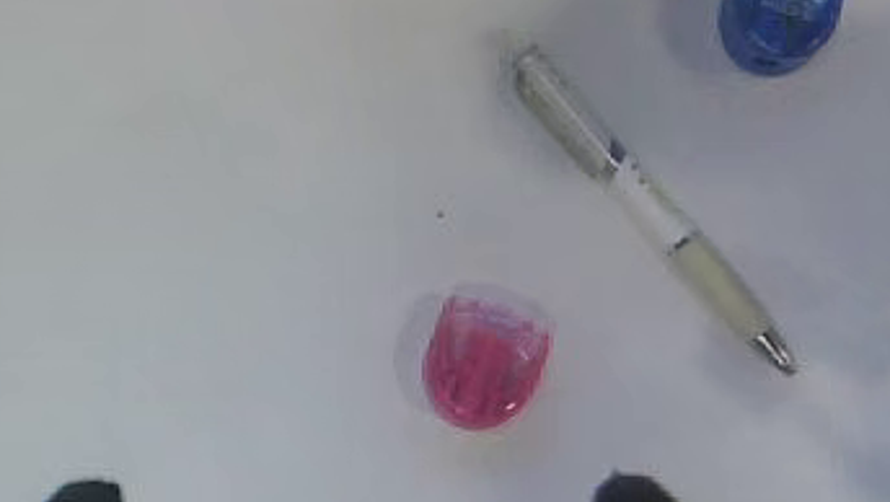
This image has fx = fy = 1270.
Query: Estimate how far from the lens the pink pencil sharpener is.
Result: 41.1 centimetres
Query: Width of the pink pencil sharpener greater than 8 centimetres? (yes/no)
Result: no
